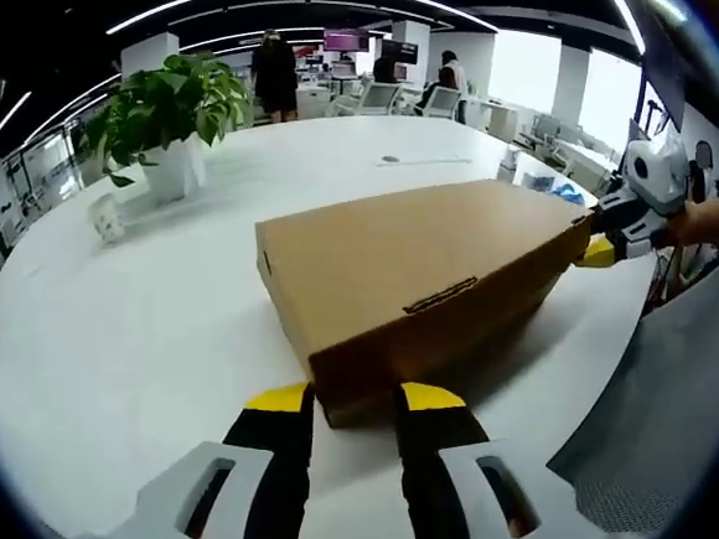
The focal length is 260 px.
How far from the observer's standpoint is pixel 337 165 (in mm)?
546

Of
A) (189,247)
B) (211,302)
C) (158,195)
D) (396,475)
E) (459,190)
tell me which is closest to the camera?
(396,475)

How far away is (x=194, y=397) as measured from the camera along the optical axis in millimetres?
178

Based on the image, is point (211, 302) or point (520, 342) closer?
point (520, 342)

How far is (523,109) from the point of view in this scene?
3725 mm

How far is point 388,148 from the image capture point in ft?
2.152

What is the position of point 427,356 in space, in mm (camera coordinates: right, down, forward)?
(32, 41, 116)

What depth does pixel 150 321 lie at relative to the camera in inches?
9.02

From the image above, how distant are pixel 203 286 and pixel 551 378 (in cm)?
40.0

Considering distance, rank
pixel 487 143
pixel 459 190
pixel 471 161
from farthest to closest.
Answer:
pixel 487 143
pixel 471 161
pixel 459 190

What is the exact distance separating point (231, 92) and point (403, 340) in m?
0.584

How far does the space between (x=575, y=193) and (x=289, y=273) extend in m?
0.618

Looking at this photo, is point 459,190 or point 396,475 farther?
point 459,190

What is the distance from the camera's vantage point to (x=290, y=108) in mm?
2363

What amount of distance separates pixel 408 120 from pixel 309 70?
17.427 feet

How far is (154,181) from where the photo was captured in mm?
387

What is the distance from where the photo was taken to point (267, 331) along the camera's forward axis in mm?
238

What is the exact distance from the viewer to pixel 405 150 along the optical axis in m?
0.648

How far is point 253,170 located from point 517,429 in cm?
64.0

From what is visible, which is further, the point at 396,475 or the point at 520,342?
the point at 520,342

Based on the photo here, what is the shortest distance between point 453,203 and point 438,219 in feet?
0.131

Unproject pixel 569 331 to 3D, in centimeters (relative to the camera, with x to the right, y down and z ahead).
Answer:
(25.9, 7.6, 23.9)

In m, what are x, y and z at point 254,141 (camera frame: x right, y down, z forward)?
(-0.332, -0.407, 0.718)
